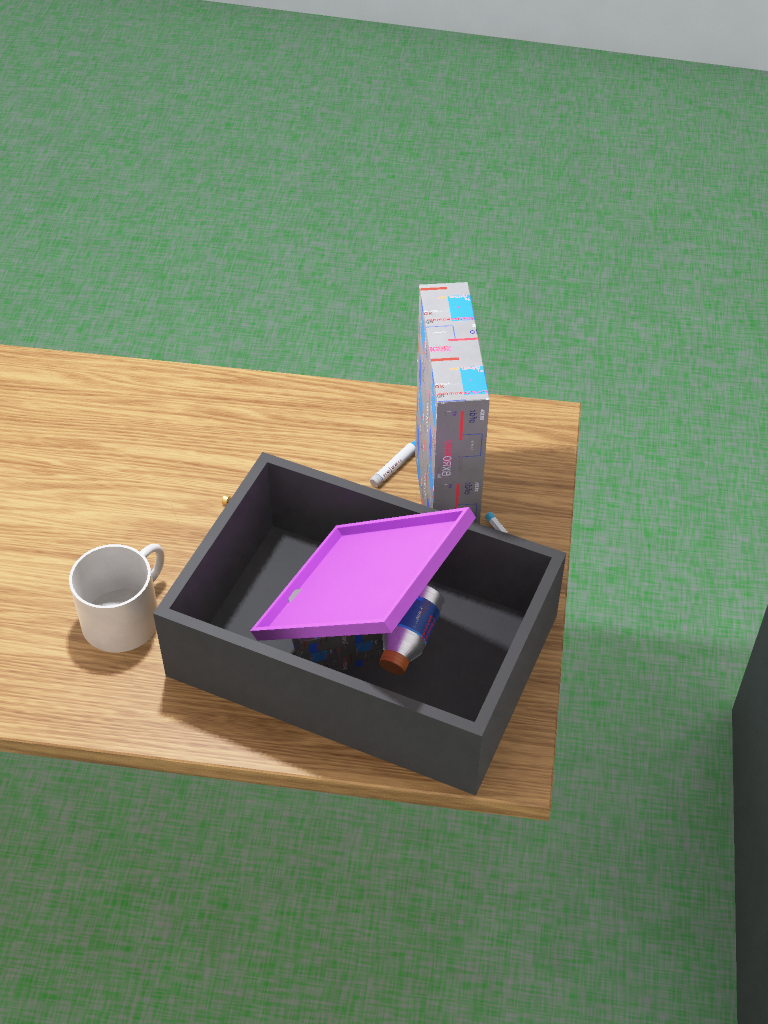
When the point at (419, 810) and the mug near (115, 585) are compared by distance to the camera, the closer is the mug near (115, 585).
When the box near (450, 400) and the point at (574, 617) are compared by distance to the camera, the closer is the box near (450, 400).
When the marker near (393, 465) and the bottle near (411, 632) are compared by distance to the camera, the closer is the bottle.
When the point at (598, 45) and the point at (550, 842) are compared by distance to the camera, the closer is the point at (550, 842).
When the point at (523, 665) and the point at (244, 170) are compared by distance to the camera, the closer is the point at (523, 665).
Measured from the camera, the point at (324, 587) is 1.6 meters away.
